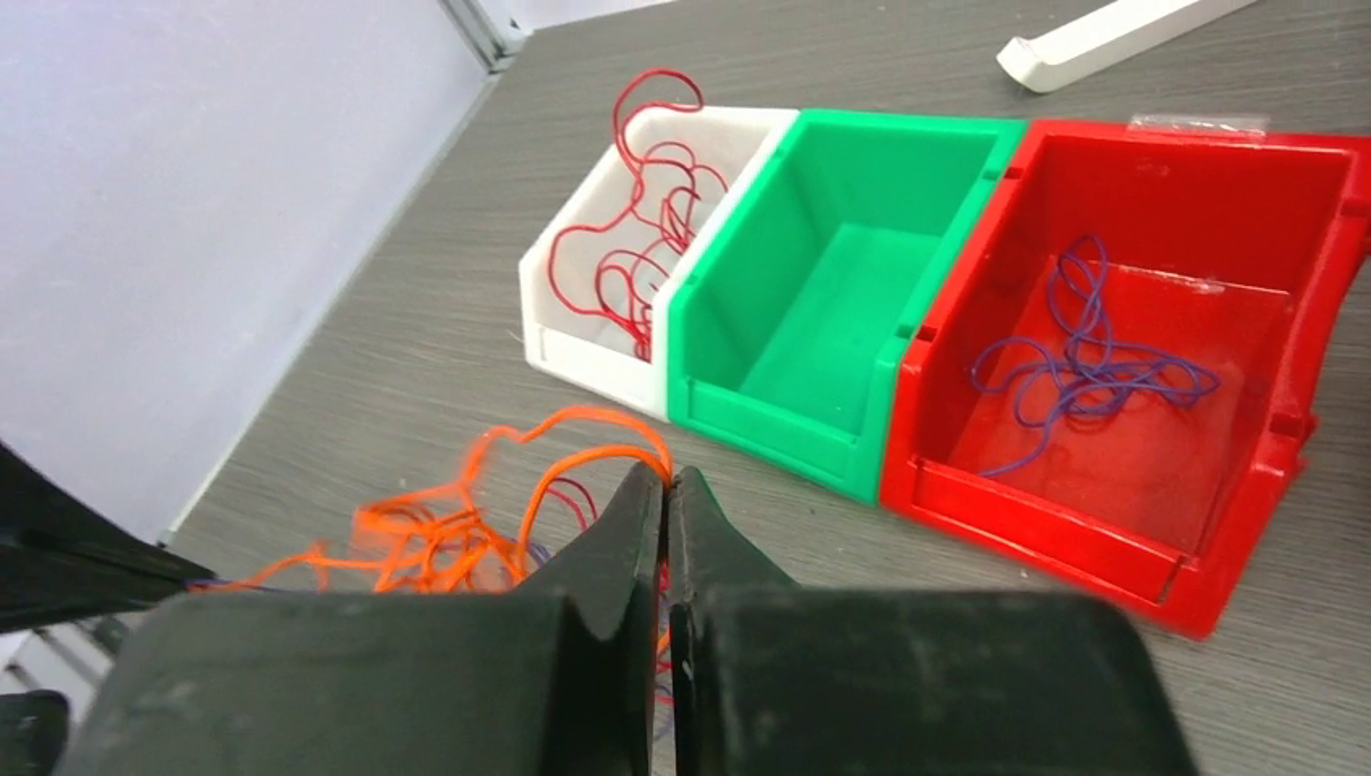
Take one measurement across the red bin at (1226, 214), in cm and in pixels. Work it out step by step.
True size ~ 18.0 cm
Edges: (1037, 566), (1219, 135)
Size in the image = sqrt((1219 - 1037)**2 + (566 - 135)**2) = 468 px
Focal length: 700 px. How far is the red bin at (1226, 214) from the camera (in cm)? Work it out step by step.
Depth = focal length * true size / size in the image = 700 * 18.0 / 468 = 26.9 cm
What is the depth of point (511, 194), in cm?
62.3
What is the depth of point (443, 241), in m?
0.629
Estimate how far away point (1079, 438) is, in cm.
30.5
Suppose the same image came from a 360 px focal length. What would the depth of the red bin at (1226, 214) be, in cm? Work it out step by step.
Depth = focal length * true size / size in the image = 360 * 18.0 / 468 = 13.8 cm
